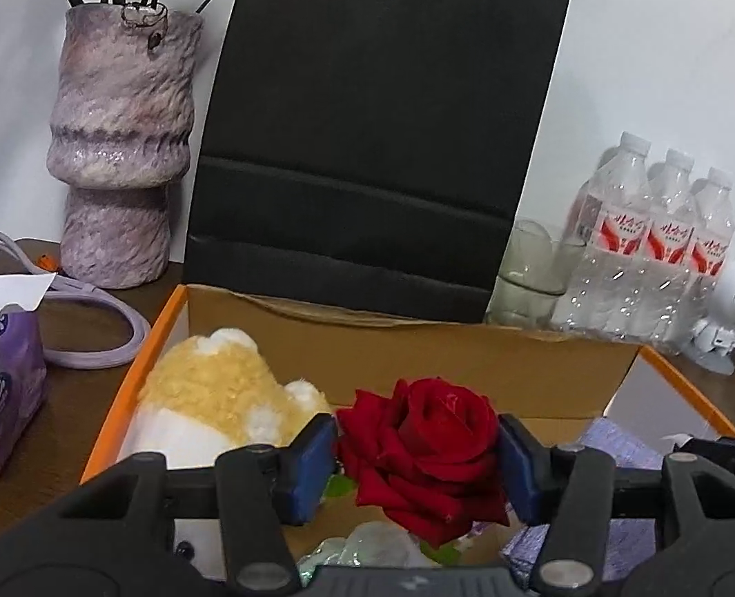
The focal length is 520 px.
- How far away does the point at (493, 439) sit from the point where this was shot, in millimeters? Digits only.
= 133
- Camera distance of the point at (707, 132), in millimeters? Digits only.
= 477
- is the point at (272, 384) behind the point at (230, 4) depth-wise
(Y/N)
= N
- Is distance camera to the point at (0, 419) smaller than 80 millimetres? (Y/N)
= N
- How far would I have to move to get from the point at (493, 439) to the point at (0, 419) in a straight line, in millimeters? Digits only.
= 230
